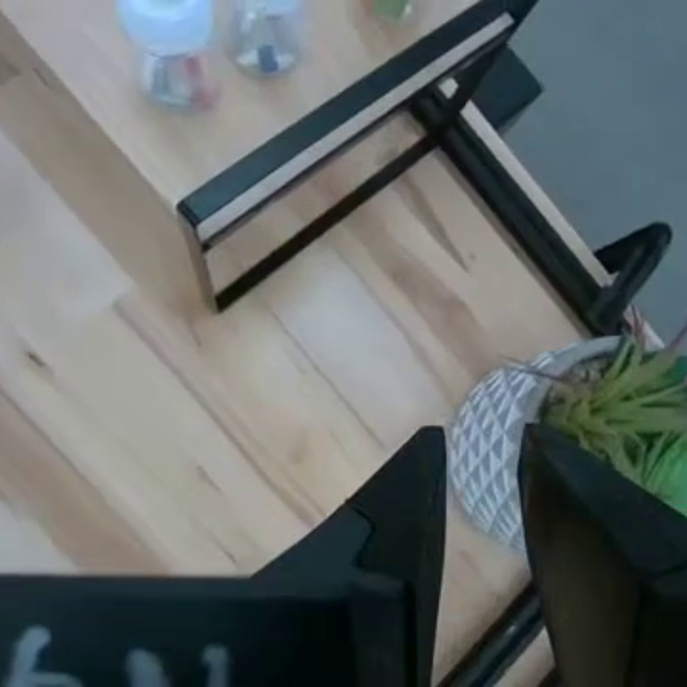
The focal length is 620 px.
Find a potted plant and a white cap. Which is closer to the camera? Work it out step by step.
Potted plant: at (615, 392), depth ≈ 29.2 cm
White cap: at (174, 27), depth ≈ 21.8 cm
Comparison: 21.8 < 29.2
Closer to the camera: white cap
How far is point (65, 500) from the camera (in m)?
0.365
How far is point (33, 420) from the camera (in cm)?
36.5
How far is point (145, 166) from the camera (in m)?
0.260
